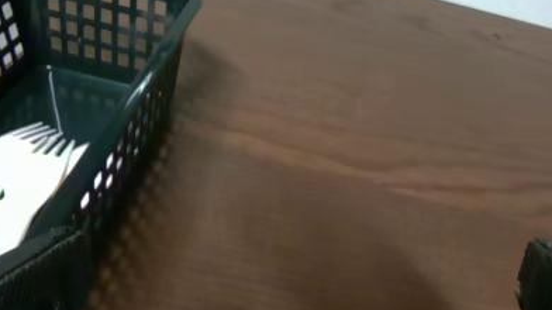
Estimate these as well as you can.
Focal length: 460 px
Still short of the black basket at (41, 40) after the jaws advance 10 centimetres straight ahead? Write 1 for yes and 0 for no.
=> 1
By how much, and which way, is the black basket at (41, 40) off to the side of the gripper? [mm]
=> 180 millimetres to the left
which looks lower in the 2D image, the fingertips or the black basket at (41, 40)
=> the fingertips
